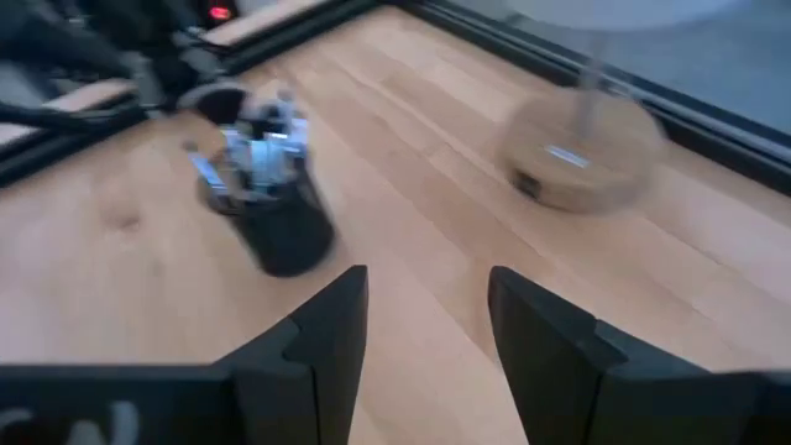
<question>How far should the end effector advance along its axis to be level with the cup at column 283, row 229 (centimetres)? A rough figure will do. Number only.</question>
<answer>20</answer>
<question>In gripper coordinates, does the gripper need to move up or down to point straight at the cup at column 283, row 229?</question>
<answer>down</answer>
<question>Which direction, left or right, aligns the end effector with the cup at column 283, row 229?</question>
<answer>left</answer>
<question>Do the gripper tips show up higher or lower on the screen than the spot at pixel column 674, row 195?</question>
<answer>lower</answer>
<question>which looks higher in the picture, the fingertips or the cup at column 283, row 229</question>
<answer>the cup at column 283, row 229</answer>
